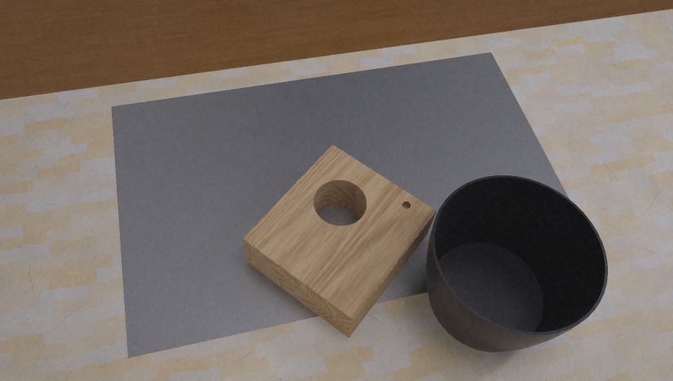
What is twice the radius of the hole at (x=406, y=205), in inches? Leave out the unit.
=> 0.4
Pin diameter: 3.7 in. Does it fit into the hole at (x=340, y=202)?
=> no
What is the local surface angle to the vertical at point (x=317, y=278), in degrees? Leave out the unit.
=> 90
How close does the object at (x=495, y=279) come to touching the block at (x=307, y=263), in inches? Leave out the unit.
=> 0.5
